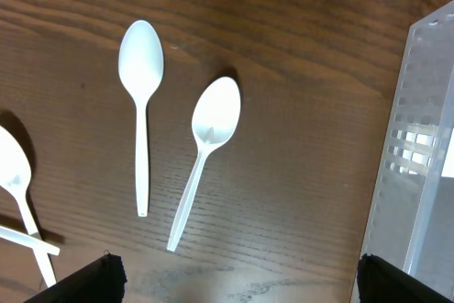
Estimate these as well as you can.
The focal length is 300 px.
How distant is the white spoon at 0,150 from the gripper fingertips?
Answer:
10.2 in.
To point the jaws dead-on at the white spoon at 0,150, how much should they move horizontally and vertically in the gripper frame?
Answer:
Left: 8.0 in, down: 1.0 in.
